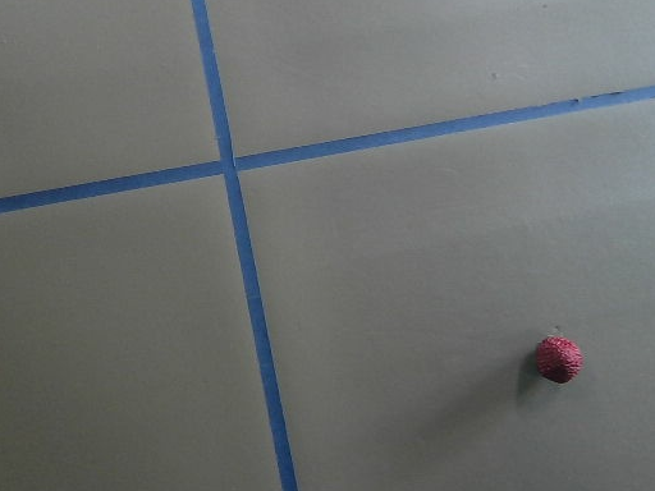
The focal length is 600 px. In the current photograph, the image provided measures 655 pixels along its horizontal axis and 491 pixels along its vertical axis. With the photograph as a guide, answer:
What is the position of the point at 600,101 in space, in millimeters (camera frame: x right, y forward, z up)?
(207, 444, 109)

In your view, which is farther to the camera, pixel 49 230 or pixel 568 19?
pixel 568 19

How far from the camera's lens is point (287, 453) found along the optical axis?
1.300ft

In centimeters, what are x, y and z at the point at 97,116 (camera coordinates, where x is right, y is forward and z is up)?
(-15.7, 41.0, 8.8)

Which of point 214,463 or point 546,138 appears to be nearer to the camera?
point 214,463

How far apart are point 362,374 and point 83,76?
0.281 m

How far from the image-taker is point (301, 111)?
16.66 inches

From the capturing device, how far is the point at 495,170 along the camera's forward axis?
1.413 ft

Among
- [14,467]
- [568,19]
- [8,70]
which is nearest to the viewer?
[14,467]

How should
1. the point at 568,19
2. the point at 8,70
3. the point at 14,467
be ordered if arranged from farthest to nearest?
the point at 568,19, the point at 8,70, the point at 14,467

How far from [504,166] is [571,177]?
51mm

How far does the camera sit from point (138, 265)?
1.318 ft

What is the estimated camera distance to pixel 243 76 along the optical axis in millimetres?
422

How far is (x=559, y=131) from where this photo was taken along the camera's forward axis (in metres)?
0.439

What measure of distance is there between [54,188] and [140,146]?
0.062m

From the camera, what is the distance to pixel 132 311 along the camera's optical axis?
398 millimetres

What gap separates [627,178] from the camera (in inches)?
17.28

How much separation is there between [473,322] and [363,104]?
17.5 centimetres

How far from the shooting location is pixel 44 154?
0.404 metres

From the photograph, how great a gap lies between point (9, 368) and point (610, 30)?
0.493m

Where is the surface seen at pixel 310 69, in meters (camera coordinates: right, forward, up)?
(-0.012, 0.427, 0.127)

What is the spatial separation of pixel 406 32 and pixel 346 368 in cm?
24.8
